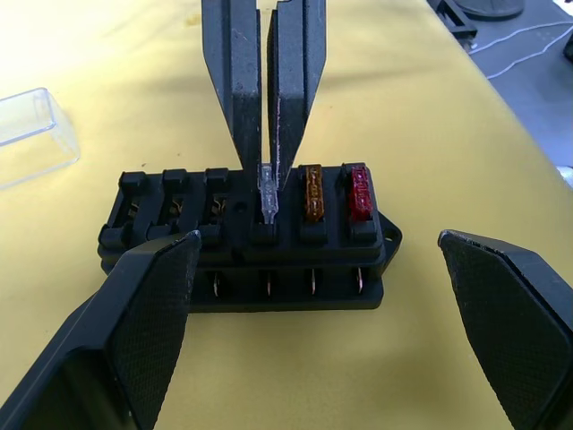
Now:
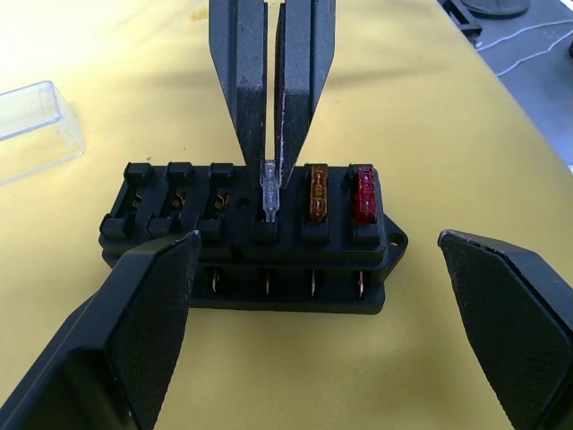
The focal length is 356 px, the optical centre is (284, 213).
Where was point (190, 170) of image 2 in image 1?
[185, 177]
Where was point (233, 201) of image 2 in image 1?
[230, 205]
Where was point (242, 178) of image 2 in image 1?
[238, 182]
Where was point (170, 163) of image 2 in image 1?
[165, 171]
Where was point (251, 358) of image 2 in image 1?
[246, 360]
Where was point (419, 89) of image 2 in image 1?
[412, 89]
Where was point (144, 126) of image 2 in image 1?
[139, 132]
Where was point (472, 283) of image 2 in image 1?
on the gripper
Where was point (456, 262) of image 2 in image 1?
on the gripper
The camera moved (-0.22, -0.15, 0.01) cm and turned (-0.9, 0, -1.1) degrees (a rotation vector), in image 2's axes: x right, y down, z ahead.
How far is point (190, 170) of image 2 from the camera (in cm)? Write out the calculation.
In image 1: (185, 177)
Lens distortion: small
Corrected for the turn = (185, 177) rotated by (0.9, 0, 1.1) degrees = (186, 169)
Parallax in x = 186 − 190 = -4 px, too small to triangulate
Estimated depth ≈ 12.5 cm
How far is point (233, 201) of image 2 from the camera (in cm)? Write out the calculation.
In image 1: (230, 205)
Lens distortion: small
Corrected for the turn = (230, 205) rotated by (0.9, 0, 1.1) degrees = (230, 198)
Parallax in x = 230 − 233 = -3 px, too small to triangulate
Estimated depth ≈ 11.6 cm
